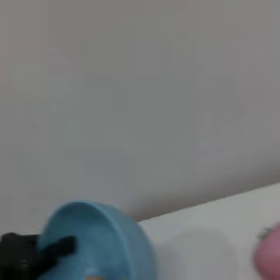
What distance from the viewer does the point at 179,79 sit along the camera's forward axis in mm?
391

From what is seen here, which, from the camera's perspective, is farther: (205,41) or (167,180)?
(167,180)

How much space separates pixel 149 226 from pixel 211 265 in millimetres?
147

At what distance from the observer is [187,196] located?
0.532 metres

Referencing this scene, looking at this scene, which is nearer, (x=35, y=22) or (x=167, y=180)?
(x=35, y=22)

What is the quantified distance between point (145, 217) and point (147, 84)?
0.270 meters

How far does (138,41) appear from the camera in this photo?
1.217 feet

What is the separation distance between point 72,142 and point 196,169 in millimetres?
181

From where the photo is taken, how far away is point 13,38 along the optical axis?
15.99 inches

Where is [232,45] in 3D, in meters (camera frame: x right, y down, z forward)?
(0.090, -0.092, 0.350)

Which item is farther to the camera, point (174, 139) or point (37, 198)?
point (37, 198)

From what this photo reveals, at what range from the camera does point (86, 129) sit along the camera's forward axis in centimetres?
48.2

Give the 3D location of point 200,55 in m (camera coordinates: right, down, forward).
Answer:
(0.062, -0.086, 0.365)

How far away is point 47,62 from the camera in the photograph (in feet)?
1.372

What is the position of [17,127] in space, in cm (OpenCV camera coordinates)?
(-18.0, -1.8, 51.5)

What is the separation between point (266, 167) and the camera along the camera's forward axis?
0.453 m

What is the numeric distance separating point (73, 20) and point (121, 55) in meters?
0.062

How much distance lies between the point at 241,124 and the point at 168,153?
109 mm

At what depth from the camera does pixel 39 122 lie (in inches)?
19.58

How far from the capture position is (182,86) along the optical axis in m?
0.397

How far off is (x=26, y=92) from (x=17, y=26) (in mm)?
92
